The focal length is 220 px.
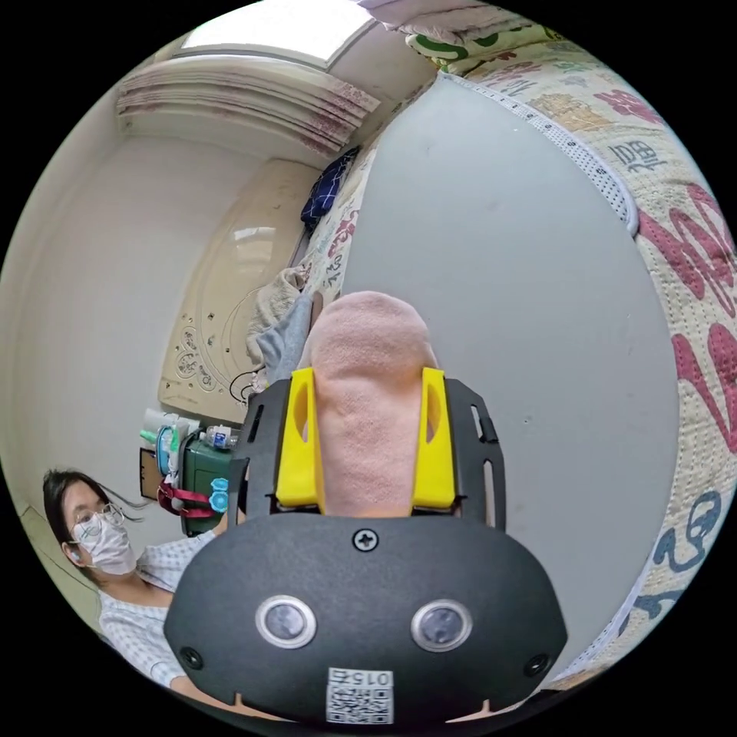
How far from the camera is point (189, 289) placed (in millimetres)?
1150

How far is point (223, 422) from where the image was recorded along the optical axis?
1.237 m

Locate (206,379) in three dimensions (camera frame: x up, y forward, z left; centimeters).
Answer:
(-2.5, 119.9, 106.4)

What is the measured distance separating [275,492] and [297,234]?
74.68 inches

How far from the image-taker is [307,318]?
0.685 m

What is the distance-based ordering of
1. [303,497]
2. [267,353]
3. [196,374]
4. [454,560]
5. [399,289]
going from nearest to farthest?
[454,560] < [303,497] < [399,289] < [267,353] < [196,374]

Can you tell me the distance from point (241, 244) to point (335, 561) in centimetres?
189.0

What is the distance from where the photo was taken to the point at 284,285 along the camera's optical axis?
994 mm

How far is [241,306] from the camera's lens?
129.7 cm

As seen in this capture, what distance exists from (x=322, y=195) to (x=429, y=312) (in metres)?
1.546

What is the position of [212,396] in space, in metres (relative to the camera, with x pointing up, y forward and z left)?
(-0.136, 1.213, 1.031)

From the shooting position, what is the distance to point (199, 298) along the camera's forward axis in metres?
1.183

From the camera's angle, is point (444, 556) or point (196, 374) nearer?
point (444, 556)

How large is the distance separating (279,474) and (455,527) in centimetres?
5.6

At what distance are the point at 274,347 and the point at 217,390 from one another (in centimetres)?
75.7

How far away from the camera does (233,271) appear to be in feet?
4.210

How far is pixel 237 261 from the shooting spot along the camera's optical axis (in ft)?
4.245

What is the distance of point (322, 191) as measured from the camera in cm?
119.7

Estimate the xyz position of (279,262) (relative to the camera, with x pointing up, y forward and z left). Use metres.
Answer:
(0.844, 1.417, 0.671)

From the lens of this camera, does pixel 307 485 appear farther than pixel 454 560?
Yes

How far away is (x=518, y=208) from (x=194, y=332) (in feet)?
5.476

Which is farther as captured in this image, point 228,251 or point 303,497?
point 228,251

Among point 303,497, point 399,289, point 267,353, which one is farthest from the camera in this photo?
point 267,353
